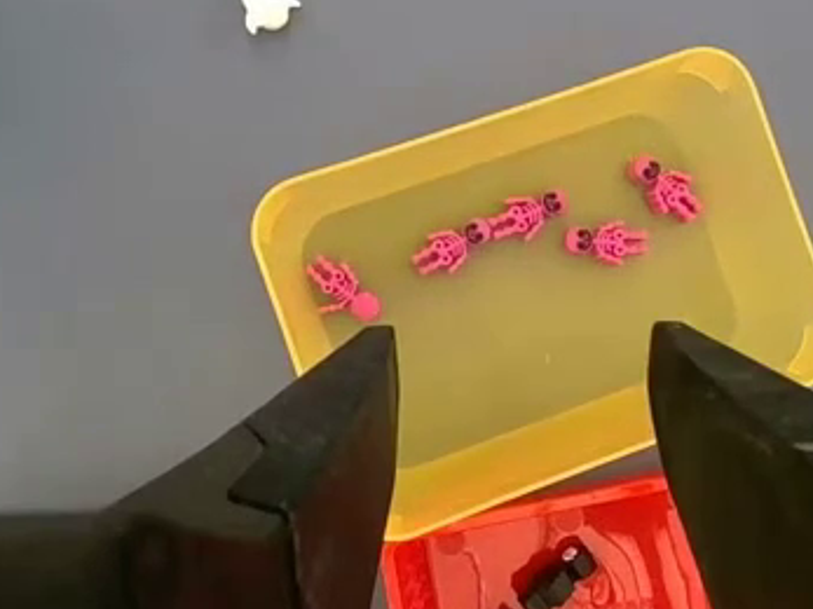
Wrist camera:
With the gripper camera fixed, should the white ghost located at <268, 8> be shifted right or left to centre it horizontally? Answer: Right.
Left or right: which lateral move takes the gripper away from the yellow tray located at <523, 331>? Answer: Left.
The white ghost remains still. In the picture, must the yellow tray located at <523, 331> travel down or up to get to it? Answer: Up.
